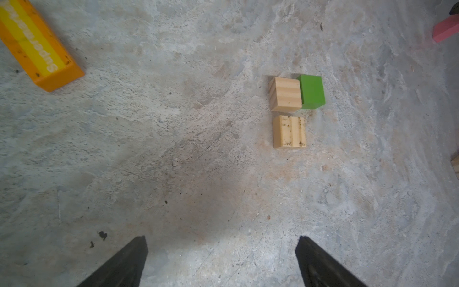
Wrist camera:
From the middle of the image, which direction, right or left, should a sideways sweep go so that it reaches the border having never met the orange block seen at 37,49?
right
If the photo were cut along a vertical line running between the orange block seen at 37,49 and the green cube seen at 311,91, which piece would hold the green cube seen at 311,91, the left or right one?
right
As a diptych made by cutting this image in two, which panel shows the green cube seen at 311,91, right or left?
right
